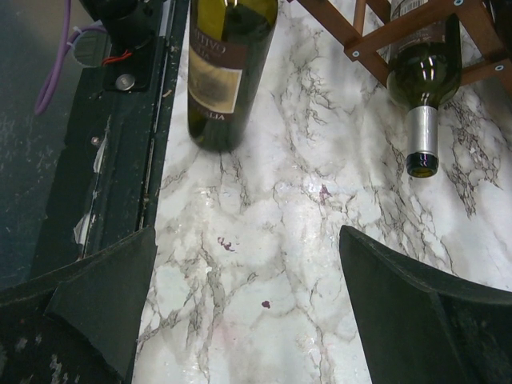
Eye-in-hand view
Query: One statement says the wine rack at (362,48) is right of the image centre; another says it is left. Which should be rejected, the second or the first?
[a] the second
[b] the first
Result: a
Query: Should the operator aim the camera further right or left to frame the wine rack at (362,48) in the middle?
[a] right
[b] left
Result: a
